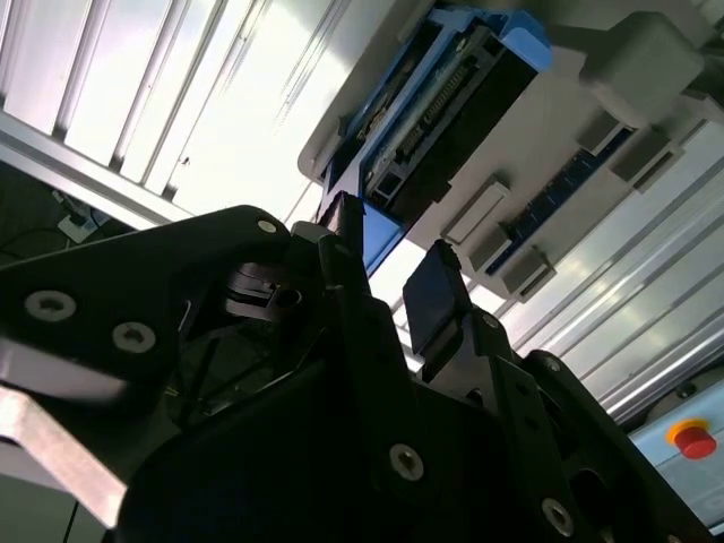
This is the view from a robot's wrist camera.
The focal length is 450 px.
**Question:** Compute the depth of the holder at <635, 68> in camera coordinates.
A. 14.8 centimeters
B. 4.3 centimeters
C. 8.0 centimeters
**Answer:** A

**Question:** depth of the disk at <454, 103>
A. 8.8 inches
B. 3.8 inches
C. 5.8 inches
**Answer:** C

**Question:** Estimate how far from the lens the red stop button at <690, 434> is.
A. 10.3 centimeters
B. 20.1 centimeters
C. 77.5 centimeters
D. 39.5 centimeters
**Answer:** D

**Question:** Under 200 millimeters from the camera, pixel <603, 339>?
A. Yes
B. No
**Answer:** B

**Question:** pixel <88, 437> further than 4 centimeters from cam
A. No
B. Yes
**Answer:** B

